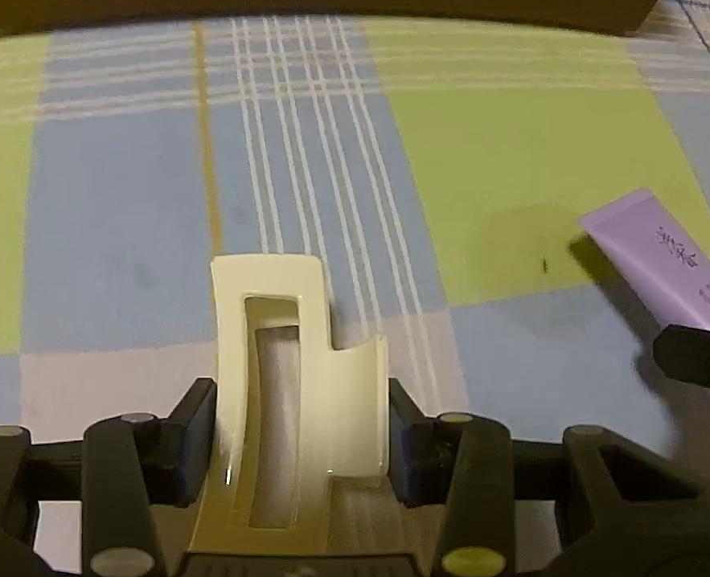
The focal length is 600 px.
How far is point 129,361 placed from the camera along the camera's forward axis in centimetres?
18.4

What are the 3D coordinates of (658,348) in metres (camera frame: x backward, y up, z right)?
(-0.185, -0.022, 0.104)

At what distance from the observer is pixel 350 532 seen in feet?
0.564

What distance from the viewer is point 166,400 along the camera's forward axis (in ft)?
0.594

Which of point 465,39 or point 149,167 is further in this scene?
point 465,39

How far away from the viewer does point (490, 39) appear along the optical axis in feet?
0.880

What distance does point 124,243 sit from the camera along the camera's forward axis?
7.85 inches

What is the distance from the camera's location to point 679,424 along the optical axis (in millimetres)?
206

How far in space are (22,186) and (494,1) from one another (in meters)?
0.226

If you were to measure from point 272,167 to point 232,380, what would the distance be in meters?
0.103

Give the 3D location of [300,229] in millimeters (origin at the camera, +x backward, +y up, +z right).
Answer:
(-212, 21, -19)

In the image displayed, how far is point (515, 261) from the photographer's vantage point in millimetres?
222

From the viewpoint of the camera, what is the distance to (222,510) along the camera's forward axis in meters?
0.138

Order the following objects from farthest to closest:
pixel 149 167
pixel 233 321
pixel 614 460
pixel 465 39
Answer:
pixel 465 39
pixel 149 167
pixel 233 321
pixel 614 460

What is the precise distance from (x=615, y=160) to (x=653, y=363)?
0.095 m

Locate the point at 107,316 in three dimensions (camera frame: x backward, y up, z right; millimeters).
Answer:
(-188, -10, -82)

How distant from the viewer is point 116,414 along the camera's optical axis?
17.6cm

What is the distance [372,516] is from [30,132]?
193 millimetres

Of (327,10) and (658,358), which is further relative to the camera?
(327,10)

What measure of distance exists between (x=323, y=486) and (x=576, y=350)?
0.372 feet

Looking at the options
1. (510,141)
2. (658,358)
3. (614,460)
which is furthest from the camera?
(510,141)

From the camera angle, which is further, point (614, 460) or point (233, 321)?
point (233, 321)
